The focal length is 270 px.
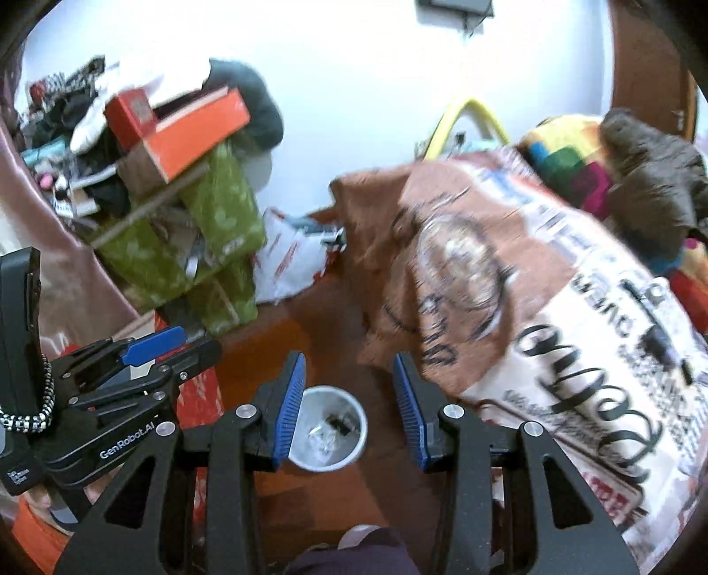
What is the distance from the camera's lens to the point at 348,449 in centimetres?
60.3

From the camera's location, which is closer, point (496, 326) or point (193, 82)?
point (496, 326)

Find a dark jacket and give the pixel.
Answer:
(655, 177)

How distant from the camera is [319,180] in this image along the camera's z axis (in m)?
1.097

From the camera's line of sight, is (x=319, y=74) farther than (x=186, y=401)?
Yes

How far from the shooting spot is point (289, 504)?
1.768 feet

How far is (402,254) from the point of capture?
1.213 ft

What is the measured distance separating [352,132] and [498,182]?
76.2 cm

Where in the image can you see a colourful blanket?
[567,155]

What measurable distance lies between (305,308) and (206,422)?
51.0 centimetres

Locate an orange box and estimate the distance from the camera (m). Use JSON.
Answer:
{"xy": [195, 133], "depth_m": 0.389}

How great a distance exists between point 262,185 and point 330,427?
3.009ft

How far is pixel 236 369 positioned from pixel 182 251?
431 mm

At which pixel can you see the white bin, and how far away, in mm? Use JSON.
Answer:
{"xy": [361, 436], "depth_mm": 481}

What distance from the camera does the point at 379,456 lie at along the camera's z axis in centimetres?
60.1

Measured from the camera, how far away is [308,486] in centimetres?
56.8

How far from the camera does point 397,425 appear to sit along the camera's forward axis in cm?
64.6

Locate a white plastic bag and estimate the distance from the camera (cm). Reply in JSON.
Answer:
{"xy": [288, 266], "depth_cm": 91.9}

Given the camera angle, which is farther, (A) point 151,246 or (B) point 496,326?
(A) point 151,246

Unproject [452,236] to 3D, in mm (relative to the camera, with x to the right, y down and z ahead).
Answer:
(140, -74, 336)

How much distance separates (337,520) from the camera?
19.66 inches

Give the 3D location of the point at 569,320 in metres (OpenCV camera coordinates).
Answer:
(0.275, 0.035, 0.250)
